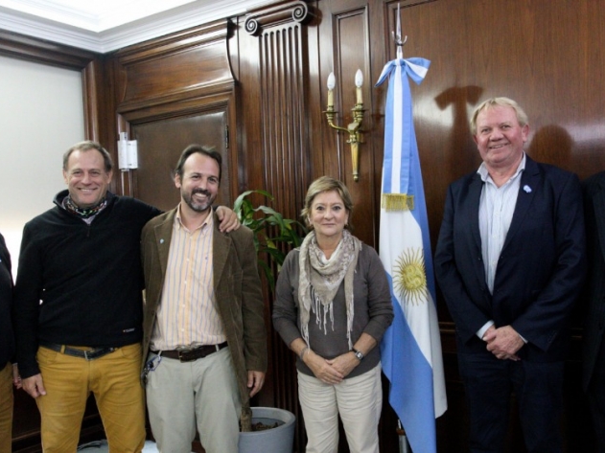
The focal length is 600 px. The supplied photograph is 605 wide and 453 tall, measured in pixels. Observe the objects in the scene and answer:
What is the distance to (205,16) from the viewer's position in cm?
352

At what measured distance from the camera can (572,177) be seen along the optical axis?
7.35 ft

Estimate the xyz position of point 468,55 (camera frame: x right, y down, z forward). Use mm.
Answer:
(744, -770, 2731)

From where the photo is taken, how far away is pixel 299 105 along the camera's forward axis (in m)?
3.22

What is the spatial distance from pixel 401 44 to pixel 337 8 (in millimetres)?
538

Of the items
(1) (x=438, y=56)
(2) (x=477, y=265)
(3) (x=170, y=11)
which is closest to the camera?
(2) (x=477, y=265)

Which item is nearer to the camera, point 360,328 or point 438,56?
point 360,328

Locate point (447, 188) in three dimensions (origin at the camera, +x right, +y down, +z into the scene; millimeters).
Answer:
(658, -174, 2763)

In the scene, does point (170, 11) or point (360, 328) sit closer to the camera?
point (360, 328)

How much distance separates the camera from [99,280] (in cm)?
231

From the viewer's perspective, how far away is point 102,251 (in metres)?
2.33

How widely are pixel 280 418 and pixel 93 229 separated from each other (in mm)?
1282

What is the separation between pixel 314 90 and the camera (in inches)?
125

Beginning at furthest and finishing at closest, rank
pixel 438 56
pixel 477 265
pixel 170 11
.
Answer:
1. pixel 170 11
2. pixel 438 56
3. pixel 477 265

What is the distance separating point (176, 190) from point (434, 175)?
1.73 metres

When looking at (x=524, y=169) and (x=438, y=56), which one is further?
(x=438, y=56)

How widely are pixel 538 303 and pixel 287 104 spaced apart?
1708 mm

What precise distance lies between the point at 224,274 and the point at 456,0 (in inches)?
64.2

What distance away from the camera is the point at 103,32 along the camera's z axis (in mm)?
3810

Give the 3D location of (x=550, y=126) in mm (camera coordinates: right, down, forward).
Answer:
(1045, -420, 2573)

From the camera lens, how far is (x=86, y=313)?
2279 mm

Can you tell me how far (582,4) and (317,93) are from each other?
4.19 feet

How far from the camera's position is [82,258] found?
2302mm
